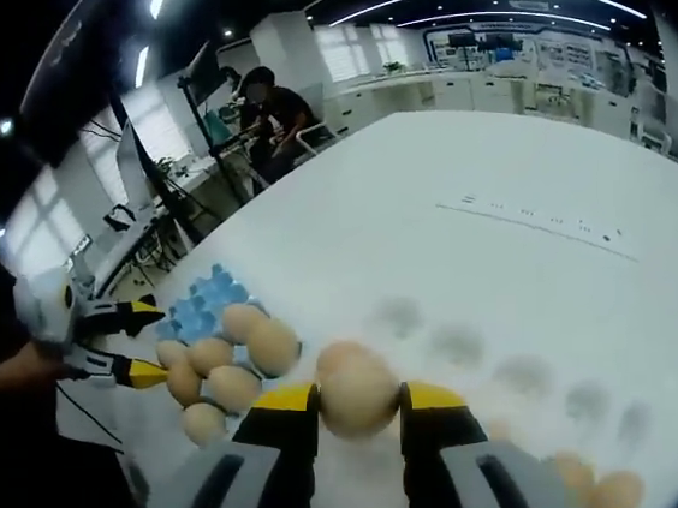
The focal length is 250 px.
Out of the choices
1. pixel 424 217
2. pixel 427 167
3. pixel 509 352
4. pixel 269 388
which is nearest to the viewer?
pixel 509 352

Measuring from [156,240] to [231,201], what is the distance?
0.78 meters

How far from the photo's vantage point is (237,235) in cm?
47.9

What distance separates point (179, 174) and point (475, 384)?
3.15 meters

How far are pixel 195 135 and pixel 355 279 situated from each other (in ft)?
13.56

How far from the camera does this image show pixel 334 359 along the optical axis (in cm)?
15.3

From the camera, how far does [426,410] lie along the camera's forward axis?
72 millimetres

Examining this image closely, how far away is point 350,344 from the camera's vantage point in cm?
16.0

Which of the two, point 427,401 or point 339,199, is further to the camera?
point 339,199

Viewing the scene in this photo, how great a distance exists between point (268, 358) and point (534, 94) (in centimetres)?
304.7

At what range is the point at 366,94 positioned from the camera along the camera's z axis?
8.732ft

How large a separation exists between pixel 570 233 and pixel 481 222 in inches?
4.71

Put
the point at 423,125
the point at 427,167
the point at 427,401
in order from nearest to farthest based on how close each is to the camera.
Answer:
1. the point at 427,401
2. the point at 427,167
3. the point at 423,125

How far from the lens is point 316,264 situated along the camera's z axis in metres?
0.32

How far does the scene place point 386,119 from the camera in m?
0.84

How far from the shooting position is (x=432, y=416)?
6.8cm

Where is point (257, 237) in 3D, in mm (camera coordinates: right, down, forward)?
(-146, -31, 440)

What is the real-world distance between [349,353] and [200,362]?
14.2 centimetres

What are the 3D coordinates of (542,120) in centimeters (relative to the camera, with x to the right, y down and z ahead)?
(59.4, -41.5, 49.3)

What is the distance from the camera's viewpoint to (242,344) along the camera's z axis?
21.2 centimetres

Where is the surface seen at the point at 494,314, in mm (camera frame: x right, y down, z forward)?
(113, 43, 156)

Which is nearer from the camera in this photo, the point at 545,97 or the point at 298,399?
the point at 298,399

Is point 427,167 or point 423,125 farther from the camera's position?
point 423,125
